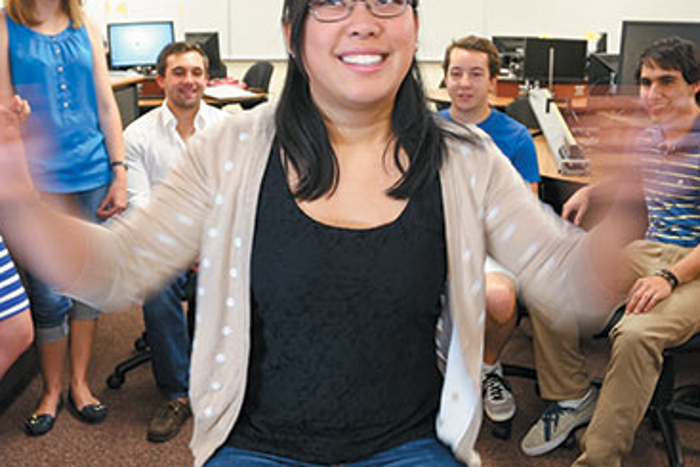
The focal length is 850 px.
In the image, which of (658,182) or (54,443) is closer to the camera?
(658,182)

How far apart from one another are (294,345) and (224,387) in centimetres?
12

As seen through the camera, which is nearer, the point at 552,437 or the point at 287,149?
the point at 287,149

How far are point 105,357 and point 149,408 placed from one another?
24.3 inches

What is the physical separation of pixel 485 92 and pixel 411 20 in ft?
5.83

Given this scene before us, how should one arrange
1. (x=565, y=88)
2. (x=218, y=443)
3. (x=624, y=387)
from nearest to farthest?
(x=218, y=443), (x=624, y=387), (x=565, y=88)

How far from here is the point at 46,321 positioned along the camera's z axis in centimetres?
282

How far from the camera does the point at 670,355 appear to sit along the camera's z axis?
2.68 meters

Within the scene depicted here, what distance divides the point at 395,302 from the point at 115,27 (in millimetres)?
6267

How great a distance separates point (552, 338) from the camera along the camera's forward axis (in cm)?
281

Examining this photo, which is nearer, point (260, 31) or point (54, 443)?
point (54, 443)

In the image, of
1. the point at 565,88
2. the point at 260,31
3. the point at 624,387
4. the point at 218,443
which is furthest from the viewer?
the point at 260,31

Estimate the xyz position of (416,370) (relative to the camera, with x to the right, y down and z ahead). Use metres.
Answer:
(0.10, 0.21, 1.27)

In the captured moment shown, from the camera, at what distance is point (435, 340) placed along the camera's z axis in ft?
4.31

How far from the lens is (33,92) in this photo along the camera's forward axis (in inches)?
92.1

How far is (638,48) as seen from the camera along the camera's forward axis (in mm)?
4163

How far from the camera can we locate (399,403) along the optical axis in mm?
1245

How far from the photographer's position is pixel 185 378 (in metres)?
2.96

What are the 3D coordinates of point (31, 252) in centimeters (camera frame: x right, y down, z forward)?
(-45, 3, 118)

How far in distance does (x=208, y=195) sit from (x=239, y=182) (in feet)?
0.21

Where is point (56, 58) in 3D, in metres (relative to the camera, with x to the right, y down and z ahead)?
(-0.87, -0.52, 2.47)

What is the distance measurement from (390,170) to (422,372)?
311 mm

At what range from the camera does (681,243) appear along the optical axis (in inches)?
103
